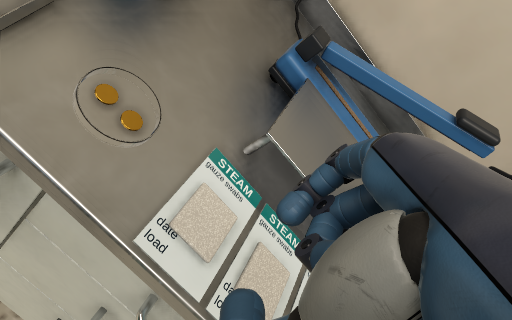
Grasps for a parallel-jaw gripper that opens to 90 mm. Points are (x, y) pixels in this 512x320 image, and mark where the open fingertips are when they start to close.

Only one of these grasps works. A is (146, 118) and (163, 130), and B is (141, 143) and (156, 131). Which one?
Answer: A

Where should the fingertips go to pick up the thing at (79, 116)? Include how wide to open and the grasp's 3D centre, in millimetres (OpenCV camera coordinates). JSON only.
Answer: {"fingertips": [[141, 125], [161, 140]], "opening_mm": 27, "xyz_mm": [-114, -29, 381]}

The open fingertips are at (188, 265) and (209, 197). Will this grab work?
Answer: No

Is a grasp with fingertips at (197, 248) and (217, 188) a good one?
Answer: No

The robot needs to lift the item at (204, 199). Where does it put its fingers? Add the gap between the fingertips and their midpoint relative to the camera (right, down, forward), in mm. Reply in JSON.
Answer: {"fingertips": [[182, 193], [232, 238]], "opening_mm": 78, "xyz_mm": [-54, 64, 389]}

